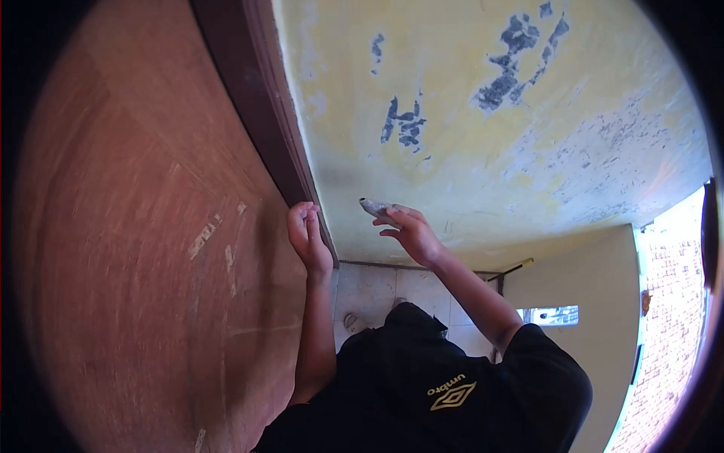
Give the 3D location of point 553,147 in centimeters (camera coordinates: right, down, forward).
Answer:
(36.1, -16.9, 31.3)

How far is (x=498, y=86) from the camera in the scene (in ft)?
0.779

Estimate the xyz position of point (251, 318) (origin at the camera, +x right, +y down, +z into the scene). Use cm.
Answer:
(-22.3, 16.2, 39.1)

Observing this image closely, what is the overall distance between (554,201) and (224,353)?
0.828 m

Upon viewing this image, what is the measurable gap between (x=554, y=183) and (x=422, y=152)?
0.358 m

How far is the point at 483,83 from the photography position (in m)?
0.242

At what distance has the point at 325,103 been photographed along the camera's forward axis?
315 mm

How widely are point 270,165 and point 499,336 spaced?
555 millimetres

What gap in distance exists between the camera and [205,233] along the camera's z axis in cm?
24.1

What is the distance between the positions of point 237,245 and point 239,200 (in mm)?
71

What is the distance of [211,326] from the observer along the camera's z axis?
254 mm

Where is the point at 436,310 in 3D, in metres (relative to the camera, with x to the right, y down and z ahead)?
(0.469, 0.501, 1.437)

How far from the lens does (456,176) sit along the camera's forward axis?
18.96 inches

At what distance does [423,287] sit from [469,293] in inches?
45.18

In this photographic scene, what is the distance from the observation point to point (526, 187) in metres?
0.463

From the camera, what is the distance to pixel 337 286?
1.459 meters

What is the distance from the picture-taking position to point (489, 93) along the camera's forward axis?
0.838 feet
